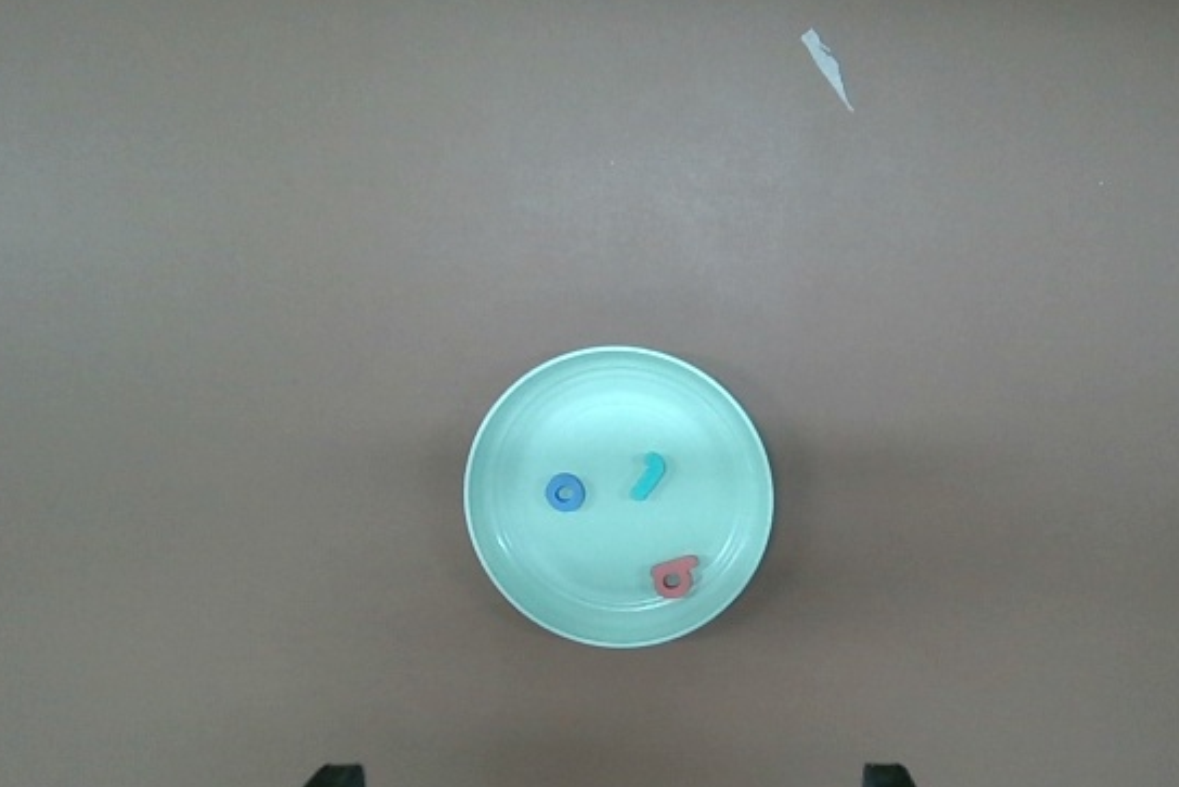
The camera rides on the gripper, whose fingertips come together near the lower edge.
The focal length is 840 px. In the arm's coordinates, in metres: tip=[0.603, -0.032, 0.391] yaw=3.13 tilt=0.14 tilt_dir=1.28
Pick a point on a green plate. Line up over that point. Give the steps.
Green plate: at (659, 445)
Spot straight below the gripper: (676, 429)
Offset right in the picture ~ -0.011 m
Offset up in the picture ~ -0.011 m
Picture right, in the arm's axes = (cos(yaw), sin(yaw)) = (cos(3.13), sin(3.13)) = (-1.000, 0.012)
Picture up, in the arm's axes = (-sin(yaw), cos(yaw)) = (-0.012, -1.000)
Move = offset right * picture right + offset up * picture up = -0.011 * (-1.000, 0.012) + (-0.011) * (-0.012, -1.000) = (0.011, 0.011) m
New position = tip + move = (0.603, -0.032) + (0.011, 0.011) = (0.614, -0.021) m
Distance to move = sqrt(0.011**2 + 0.011**2) = 0.016 m
Lined up already (within 0.02 m)? 0.016 < 0.02, so yes
